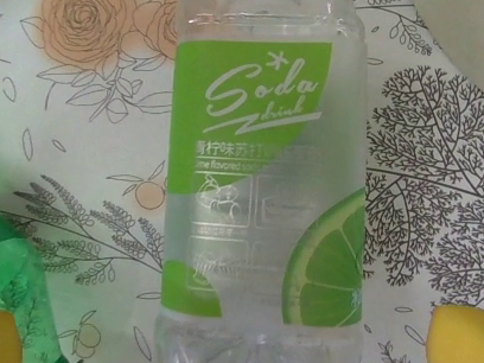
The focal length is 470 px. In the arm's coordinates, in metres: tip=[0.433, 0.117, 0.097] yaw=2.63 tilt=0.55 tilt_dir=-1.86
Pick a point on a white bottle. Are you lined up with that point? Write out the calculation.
White bottle: pixel (258, 324)
Spot straight below the gripper: (235, 306)
Error right in the picture ≈ 0.006 m
Error up in the picture ≈ -0.004 m
Picture right, in the arm's axes = (cos(yaw), sin(yaw)) = (cos(2.63), sin(2.63)) = (-0.872, 0.490)
Picture up, in the arm's axes = (-sin(yaw), cos(yaw)) = (-0.490, -0.872)
Move = error right × picture right + error up × picture up = 0.006 × (-0.872, 0.490) + (-0.004) × (-0.490, -0.872) = (-0.003, 0.006) m
Target = tip + move = (0.433, 0.117) + (-0.003, 0.006) = (0.430, 0.123) m
Distance to move = √((-0.003)² + 0.006²) = 0.007 m
Lined up (within 0.02 m)? 0.007 < 0.02, so yes
